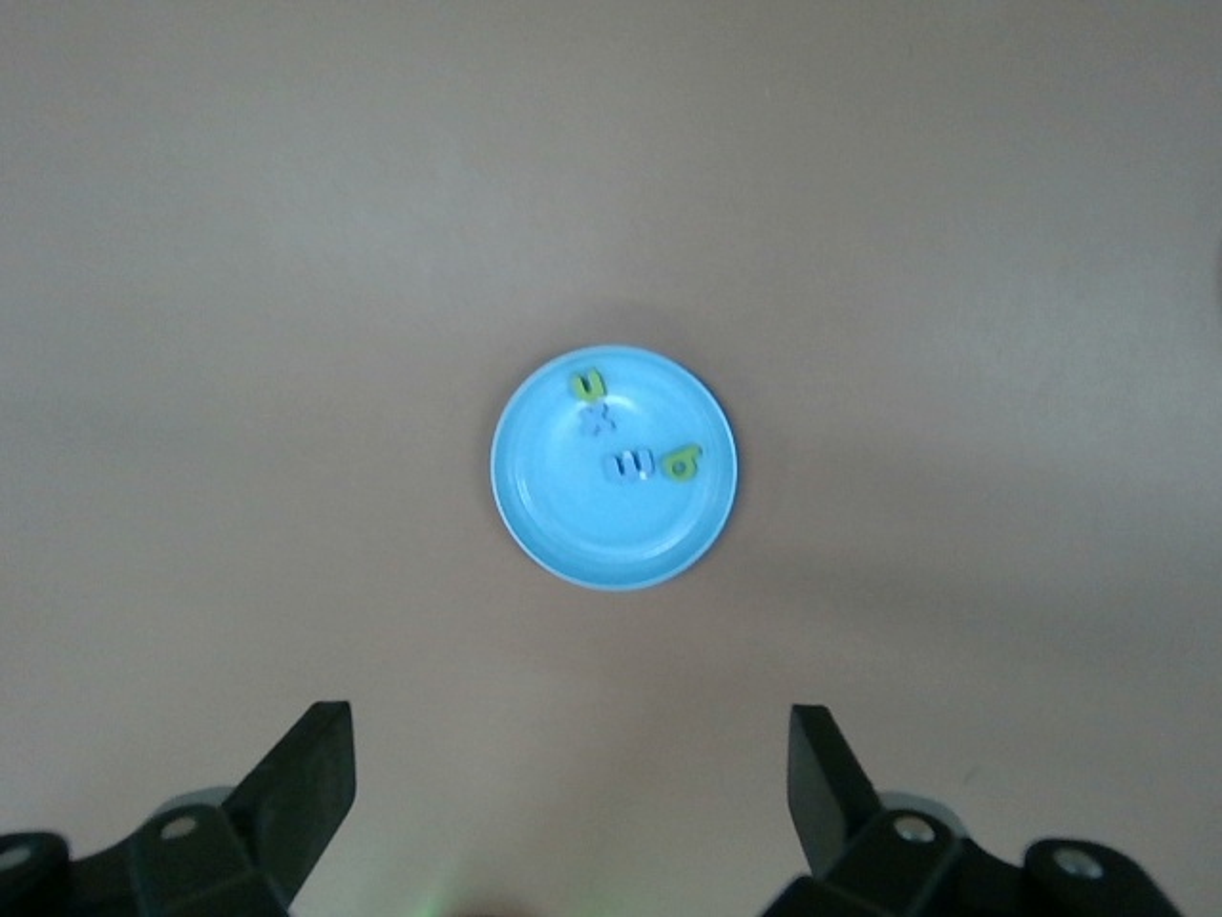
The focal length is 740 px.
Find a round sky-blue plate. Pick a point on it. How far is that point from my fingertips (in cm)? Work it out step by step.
Where the fingertips would meet: at (570, 746), depth ~ 16.4 cm
Round sky-blue plate: at (573, 535), depth ~ 62.9 cm
Forward = object depth - fingertip depth = 62.9 - 16.4 = 46.5 cm
Right of the fingertips ~ -2.6 cm
Down from the fingertips ~ -0.4 cm
Distance = sqrt(forward**2 + right**2 + down**2) = sqrt(46.5**2 + (-2.6)**2 + (-0.4)**2) = 46.6 cm
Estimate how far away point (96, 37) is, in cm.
58.9
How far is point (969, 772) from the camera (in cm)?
65.3
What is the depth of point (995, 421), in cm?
59.9
